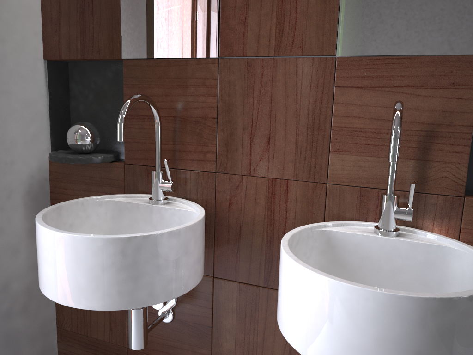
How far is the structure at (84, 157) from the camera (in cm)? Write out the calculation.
Edges: (48, 156), (120, 156)
Actual size ≈ 23.3 cm
Apparent size = 120 − 48 = 72 px
Focal length ≈ 410 px
Distance = focal length × actual size ÷ apparent size = 410 × 23.3 ÷ 72 = 132.7 cm
